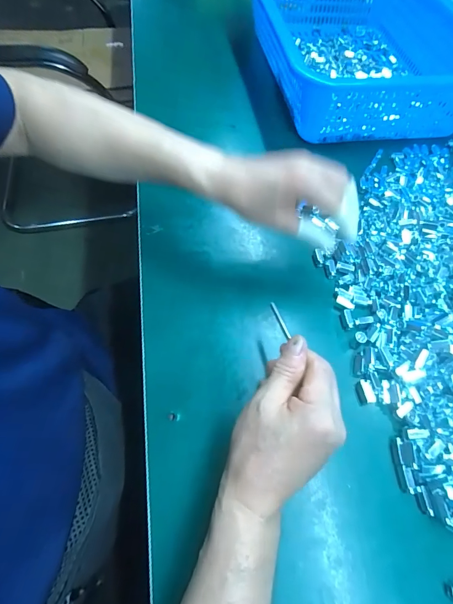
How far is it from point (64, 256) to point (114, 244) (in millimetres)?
183

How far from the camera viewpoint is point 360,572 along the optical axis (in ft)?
0.996

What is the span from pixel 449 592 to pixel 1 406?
1.203ft

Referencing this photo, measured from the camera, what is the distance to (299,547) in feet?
1.014

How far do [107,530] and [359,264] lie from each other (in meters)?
0.369

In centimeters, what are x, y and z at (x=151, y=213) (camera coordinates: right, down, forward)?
(-9.1, -11.5, 44.4)

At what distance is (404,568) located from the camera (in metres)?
0.305

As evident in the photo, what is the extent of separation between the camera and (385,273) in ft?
1.307

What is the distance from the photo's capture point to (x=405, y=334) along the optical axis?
0.364 meters

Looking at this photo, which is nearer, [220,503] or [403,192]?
[220,503]

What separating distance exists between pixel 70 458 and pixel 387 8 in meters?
0.994

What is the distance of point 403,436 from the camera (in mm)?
335

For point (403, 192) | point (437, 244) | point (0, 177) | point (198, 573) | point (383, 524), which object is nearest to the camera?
point (198, 573)

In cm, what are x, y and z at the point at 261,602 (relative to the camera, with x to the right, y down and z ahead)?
(2.6, 18.7, 25.7)

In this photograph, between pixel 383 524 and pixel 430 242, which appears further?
pixel 430 242

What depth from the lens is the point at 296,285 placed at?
419 mm

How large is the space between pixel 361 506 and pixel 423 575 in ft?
0.206

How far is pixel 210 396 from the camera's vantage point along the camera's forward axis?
0.360 metres

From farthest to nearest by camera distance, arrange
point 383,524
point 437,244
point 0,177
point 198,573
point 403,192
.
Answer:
point 0,177 > point 403,192 > point 437,244 > point 383,524 > point 198,573

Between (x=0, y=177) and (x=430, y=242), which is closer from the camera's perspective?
(x=430, y=242)

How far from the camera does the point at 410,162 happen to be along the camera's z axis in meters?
0.511

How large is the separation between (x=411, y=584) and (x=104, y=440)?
29.4 cm

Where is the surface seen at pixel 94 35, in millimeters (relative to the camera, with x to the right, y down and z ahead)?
(-459, -945, 1175)
